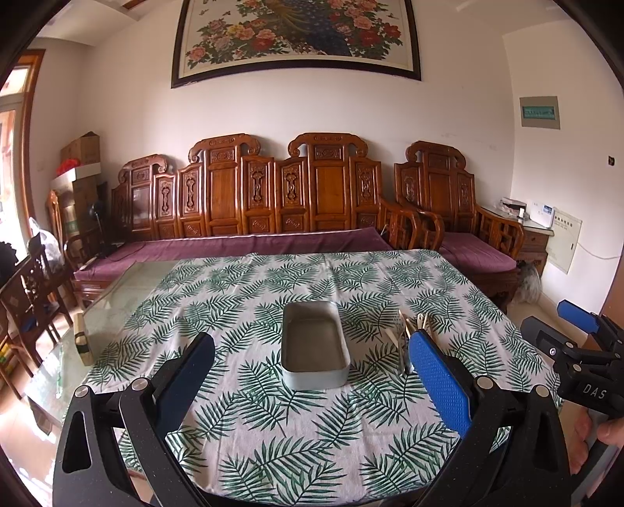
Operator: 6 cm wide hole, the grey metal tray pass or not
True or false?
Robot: False.
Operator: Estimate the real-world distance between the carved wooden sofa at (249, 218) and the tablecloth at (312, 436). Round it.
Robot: About 139 cm.
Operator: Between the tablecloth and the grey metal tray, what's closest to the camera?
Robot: The tablecloth.
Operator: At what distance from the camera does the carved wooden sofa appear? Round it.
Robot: About 150 cm.
